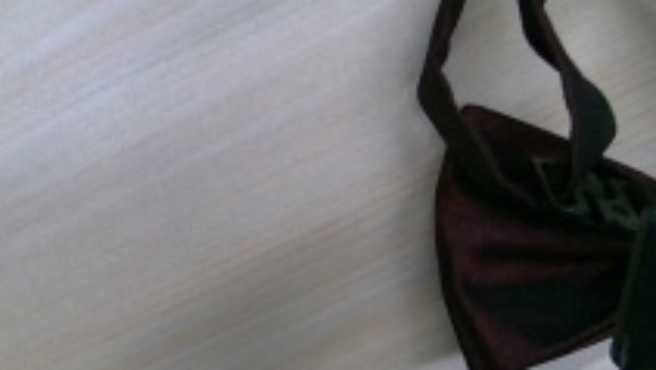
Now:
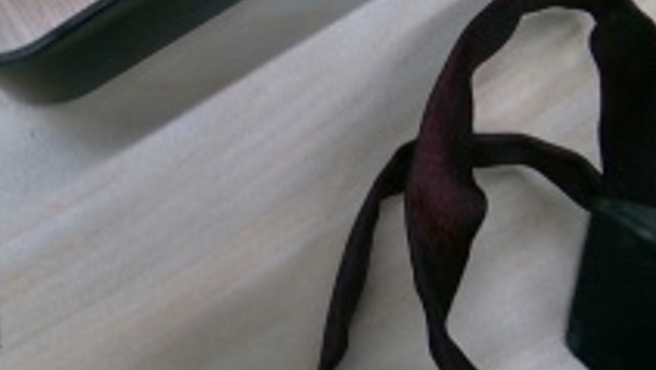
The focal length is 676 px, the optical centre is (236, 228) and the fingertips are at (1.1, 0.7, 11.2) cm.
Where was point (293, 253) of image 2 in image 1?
[393, 2]
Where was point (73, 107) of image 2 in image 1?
out of view
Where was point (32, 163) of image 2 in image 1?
out of view
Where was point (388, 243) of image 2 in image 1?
out of view
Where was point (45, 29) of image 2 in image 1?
out of view
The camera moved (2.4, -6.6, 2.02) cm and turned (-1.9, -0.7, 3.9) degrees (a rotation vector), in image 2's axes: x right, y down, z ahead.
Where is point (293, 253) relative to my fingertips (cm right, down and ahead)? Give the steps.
Match in image 1: (393, 2)
Lens distortion: small
Corrected for the turn = (393, 2) rotated by (1.9, 0.7, -3.9) degrees = (387, -35)
Parallax in y = -35 - 253 = -288 px
Pixels from centre = -35 - 228 = -263 px
Depth = (focal length · move down - pixels from centre · move ahead) / parallax = (676 · (-6.6) - (-263) · 2.02) / (-288) = (-4461.6 - (-531.26)) / (-288) = -3930.34 / (-288) = 13.6 cm
Right of the camera = (x - centre x) · depth / focal length = (293 - 236) · 13.6 / 676 = 1.1 cm
Down from the camera = (y - centre y) · depth / focal length = (253 - 228) · 13.6 / 676 = 0.5 cm
Offset = (right, down, depth) - fingertips = (1.1, 0.5, 13.6) - (1.1, 0.7, 11.2) = (0.0, -0.2, 2.4) cm
If I closed now, would that point be between the fingertips? no
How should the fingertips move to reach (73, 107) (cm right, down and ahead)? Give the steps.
Match in image 1: out of view, so can't triangulate
Depth ≈ 13.9 cm
Right of the camera = (x - centre x) · depth / focal length = (73 - 236) · 13.9 / 676 = -3.4 cm
Down from the camera = (y - centre y) · depth / focal length = (107 - 228) · 13.9 / 676 = -2.5 cm
Offset = (right, down, depth) - fingertips = (-3.4, -2.5, 13.9) - (1.1, 0.7, 11.2) = (-4.5, -3.2, 2.7) cm
If I closed now, would that point be between the fingertips? no
